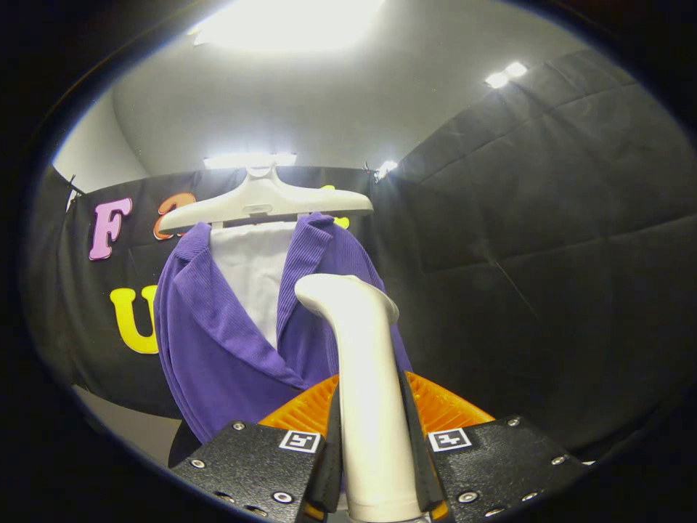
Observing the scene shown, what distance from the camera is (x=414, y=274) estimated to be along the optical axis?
86.9 cm

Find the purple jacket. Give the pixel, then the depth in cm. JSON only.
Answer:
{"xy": [223, 341], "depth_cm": 24.5}

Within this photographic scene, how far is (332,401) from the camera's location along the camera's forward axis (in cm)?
9.7

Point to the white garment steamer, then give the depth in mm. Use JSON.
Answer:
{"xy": [367, 385], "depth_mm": 100}

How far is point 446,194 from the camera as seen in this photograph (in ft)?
2.40

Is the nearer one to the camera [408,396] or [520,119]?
[408,396]

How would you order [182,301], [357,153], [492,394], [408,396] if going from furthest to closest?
1. [357,153]
2. [492,394]
3. [182,301]
4. [408,396]

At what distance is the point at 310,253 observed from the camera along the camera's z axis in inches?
12.45

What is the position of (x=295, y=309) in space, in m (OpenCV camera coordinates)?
(-0.069, 0.070, 0.296)

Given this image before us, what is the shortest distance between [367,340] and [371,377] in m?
0.03

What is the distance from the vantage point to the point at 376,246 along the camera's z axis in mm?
1089

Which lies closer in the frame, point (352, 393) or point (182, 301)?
point (352, 393)

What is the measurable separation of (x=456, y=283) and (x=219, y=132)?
8.897 feet

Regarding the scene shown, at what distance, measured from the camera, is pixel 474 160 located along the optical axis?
0.60 meters

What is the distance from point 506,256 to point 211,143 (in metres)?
2.94

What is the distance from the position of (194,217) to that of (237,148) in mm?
2710

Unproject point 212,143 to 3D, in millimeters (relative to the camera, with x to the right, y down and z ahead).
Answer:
(-1591, -1542, 2059)

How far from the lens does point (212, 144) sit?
208.4 cm

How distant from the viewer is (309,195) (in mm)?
392
